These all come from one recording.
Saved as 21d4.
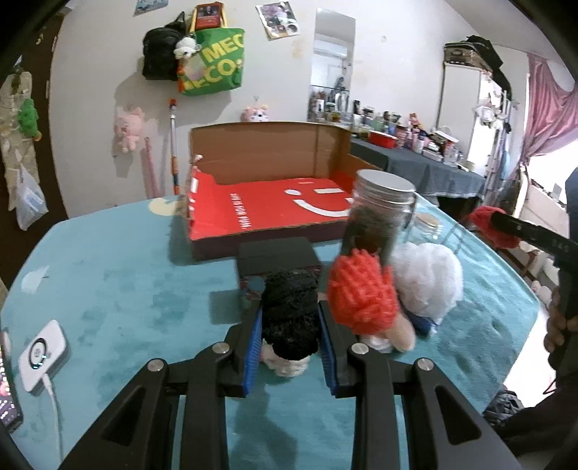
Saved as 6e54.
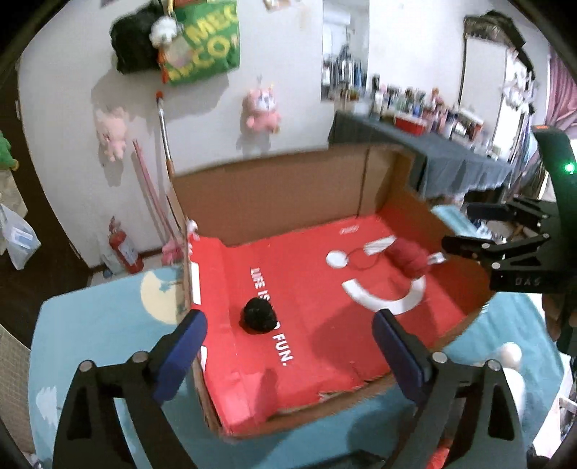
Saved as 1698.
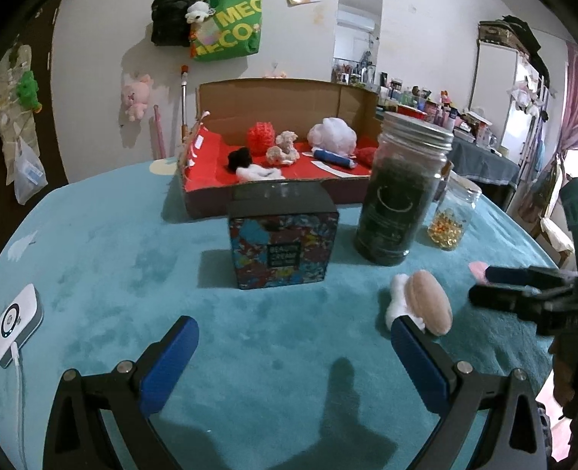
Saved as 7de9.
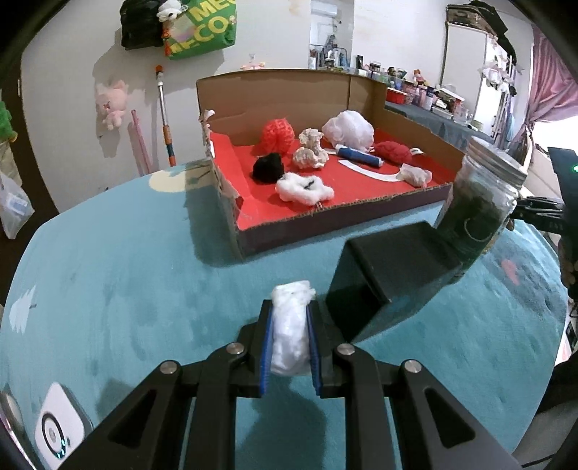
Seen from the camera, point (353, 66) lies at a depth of 0.99 m.
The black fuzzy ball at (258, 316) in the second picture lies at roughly 0.22 m from the camera.
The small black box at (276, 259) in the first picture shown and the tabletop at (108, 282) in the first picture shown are 0.23 m apart.
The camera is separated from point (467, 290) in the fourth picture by 0.16 m.
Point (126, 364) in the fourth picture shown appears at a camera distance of 0.11 m.
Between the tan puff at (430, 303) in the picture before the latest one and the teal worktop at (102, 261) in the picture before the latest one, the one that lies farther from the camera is the teal worktop.
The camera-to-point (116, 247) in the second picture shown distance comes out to 1.02 m.
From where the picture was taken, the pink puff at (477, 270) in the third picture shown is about 0.20 m away.
